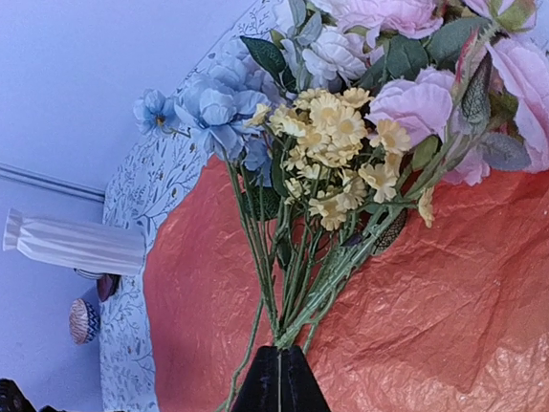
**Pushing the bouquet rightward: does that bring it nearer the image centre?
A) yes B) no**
B

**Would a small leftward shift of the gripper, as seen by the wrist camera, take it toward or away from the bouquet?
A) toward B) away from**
B

